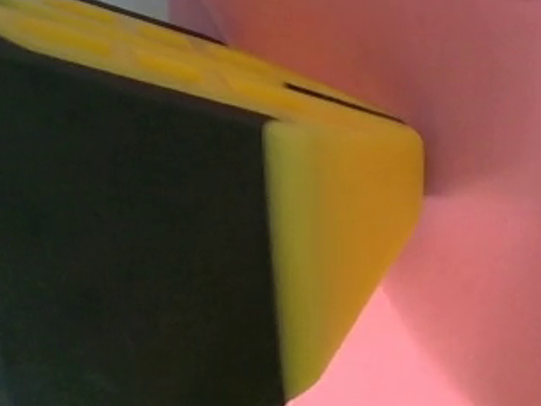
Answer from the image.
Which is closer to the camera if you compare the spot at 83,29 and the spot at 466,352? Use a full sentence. Of the spot at 83,29 and the spot at 466,352, the one in front from the camera's view is the spot at 83,29.
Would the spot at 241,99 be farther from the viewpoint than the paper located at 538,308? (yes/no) no
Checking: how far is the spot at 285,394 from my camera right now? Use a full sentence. The photo places the spot at 285,394 at a depth of 8.4 cm.
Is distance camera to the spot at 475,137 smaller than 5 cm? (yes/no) no
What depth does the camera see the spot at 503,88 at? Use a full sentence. The camera is separated from the spot at 503,88 by 9.7 cm.
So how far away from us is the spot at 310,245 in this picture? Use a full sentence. The spot at 310,245 sits 7.8 cm from the camera.
